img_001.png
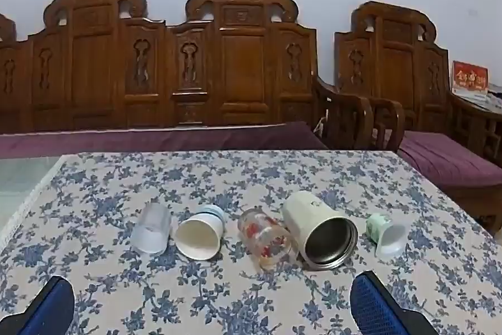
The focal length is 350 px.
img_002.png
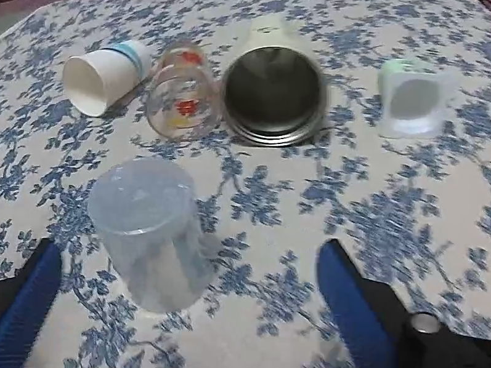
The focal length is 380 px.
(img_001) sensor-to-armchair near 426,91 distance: 1544 mm.
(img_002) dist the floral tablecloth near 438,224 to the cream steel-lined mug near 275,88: 179 mm.
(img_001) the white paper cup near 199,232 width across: 87 mm.
